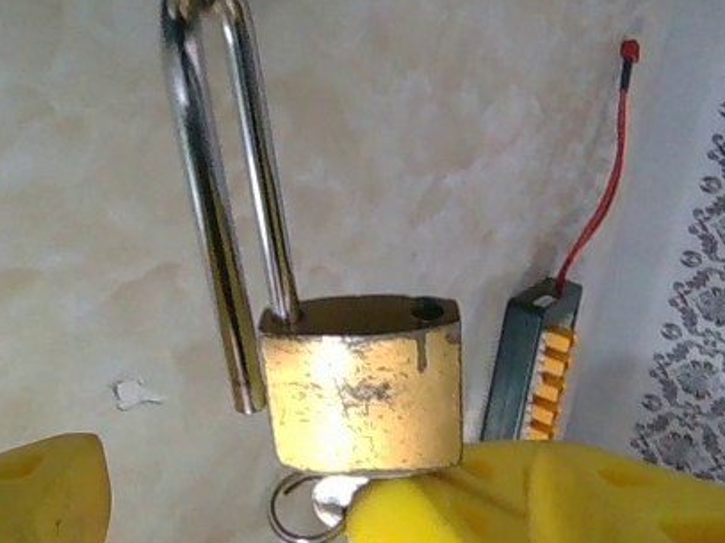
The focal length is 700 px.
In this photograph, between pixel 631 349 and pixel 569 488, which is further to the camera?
pixel 631 349

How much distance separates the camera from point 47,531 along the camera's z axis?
0.075 m

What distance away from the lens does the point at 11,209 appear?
0.119 m

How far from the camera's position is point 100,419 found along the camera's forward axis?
0.151 meters

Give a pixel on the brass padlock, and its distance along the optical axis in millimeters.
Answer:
(360, 390), 103 millimeters

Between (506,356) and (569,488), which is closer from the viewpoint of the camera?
(569,488)

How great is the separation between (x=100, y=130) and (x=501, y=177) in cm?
20.9

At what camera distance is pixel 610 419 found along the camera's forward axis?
0.604 metres

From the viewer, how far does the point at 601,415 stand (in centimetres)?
60.7

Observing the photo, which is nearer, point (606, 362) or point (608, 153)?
point (608, 153)

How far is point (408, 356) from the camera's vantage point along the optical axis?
10.2 centimetres

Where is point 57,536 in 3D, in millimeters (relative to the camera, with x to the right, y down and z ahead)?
(-34, 29, 78)

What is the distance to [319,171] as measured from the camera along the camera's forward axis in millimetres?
194

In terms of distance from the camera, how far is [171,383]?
16.7cm

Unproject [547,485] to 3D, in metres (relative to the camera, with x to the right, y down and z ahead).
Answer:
(0.023, 0.026, 0.091)

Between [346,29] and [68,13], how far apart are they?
0.283ft

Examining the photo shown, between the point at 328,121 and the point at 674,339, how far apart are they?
47.4 centimetres

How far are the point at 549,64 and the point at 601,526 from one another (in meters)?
0.281

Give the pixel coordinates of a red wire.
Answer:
(620, 148)
